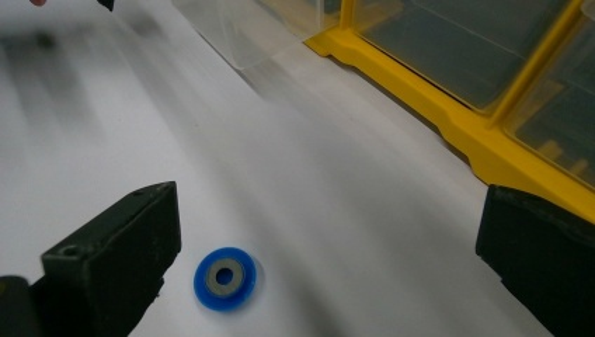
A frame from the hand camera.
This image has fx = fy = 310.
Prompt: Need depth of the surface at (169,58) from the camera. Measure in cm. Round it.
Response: Approximately 25 centimetres.

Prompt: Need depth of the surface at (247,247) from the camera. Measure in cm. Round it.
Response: Approximately 16 centimetres.

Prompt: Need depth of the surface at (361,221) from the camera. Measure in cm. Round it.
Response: Approximately 16 centimetres.

